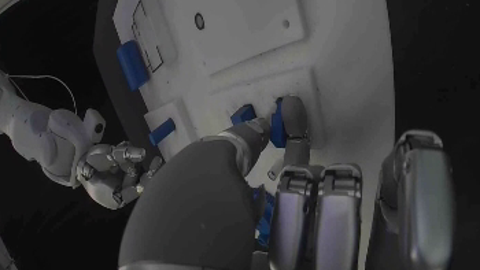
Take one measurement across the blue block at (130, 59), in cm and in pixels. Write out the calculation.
Actual span: about 5.9 cm
Edges: (124, 44), (141, 85)
Span in the image = sqrt((141 - 124)^2 + (85 - 44)^2) = 44 px
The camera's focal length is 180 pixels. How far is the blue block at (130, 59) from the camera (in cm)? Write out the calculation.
Distance = focal length * actual span / span in the image = 180 * 5.9 / 44 = 24.1 cm
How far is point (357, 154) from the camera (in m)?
0.127
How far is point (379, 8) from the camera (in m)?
0.078
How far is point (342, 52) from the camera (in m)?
0.102
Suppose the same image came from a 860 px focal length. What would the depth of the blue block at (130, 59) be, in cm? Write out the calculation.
Distance = focal length * actual span / span in the image = 860 * 5.9 / 44 = 115.3 cm
